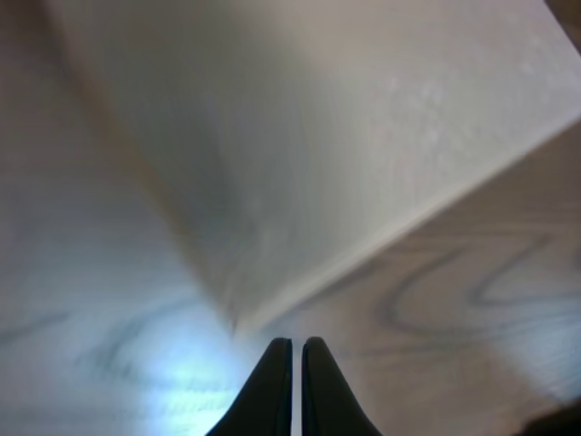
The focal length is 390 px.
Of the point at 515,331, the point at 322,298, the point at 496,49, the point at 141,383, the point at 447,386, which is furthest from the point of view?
the point at 515,331

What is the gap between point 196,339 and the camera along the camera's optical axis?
0.879 ft

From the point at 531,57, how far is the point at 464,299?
0.233 metres

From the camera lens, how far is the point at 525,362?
38.7cm

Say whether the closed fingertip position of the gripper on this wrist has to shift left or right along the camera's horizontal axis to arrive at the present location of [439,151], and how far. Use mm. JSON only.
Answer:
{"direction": "right", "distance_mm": 63}

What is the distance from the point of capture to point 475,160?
6.37 inches

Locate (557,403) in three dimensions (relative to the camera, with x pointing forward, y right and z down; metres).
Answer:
(0.411, 0.285, 0.198)

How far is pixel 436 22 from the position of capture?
170mm

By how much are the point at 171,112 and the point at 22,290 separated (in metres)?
0.137

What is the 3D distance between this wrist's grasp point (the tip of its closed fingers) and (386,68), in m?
0.132

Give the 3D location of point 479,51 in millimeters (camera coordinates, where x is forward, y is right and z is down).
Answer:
(170, 83, -73)

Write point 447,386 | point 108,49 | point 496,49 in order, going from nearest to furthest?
point 496,49 < point 108,49 < point 447,386

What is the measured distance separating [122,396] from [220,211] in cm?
13.6

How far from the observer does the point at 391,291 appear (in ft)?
1.051

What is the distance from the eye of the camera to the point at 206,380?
27.3 cm

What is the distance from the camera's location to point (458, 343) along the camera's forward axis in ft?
1.155

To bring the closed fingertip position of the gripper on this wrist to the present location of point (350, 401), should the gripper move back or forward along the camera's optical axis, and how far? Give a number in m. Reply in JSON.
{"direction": "back", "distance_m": 0.032}

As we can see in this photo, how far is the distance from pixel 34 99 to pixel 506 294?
403mm

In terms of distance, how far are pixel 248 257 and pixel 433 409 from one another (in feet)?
0.746

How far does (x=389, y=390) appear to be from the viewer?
1.081 ft

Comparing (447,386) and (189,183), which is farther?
(447,386)

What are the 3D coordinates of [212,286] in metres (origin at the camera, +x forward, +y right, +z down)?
(0.268, -0.053, 0.046)

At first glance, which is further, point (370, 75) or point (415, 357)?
point (415, 357)

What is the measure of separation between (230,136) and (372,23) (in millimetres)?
122

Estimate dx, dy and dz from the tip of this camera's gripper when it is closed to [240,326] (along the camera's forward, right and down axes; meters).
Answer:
(0.183, -0.036, 0.043)

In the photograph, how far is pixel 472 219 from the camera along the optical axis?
34.3 cm
